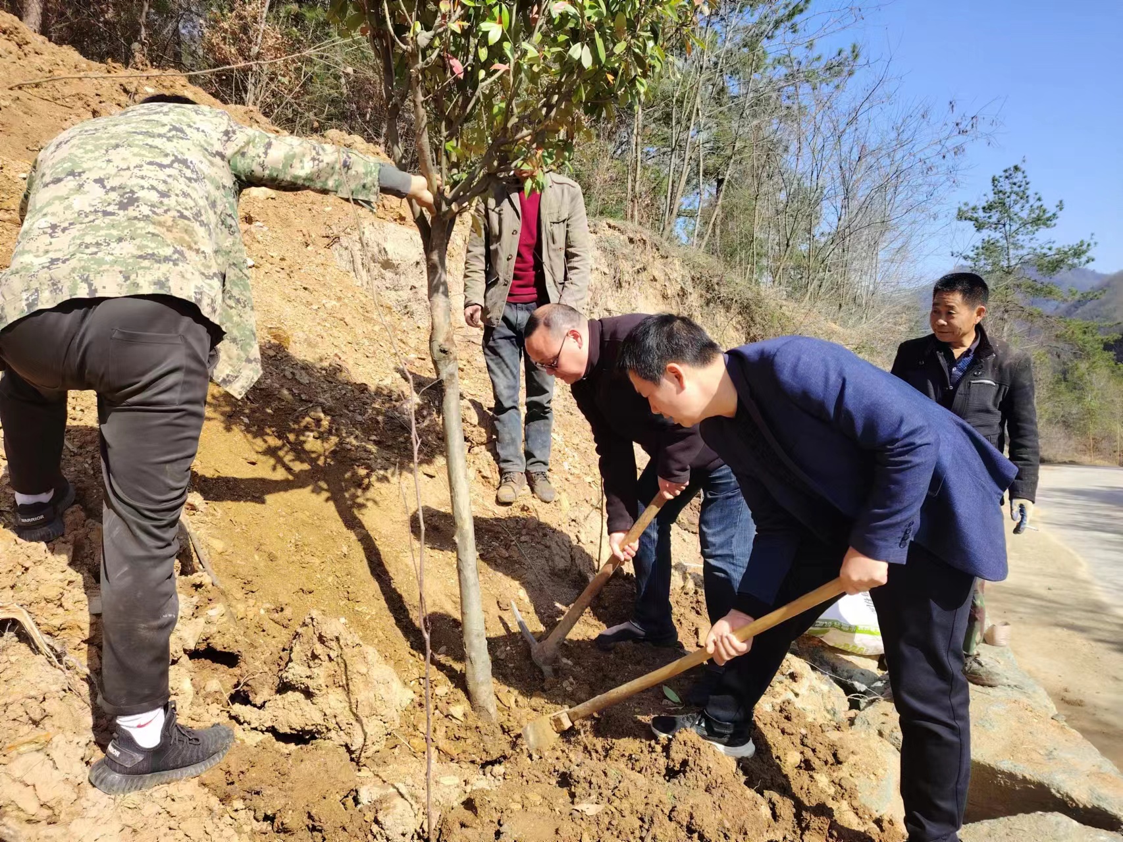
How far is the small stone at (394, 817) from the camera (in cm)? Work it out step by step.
Opposite edges: (396, 793), (396, 841)
Real size ≈ 13.9 cm
Apparent size = 841 − 793 = 48 px
Focal length ≈ 710 px
Depth = focal length × real size / apparent size = 710 × 13.9 / 48 = 205.6 cm
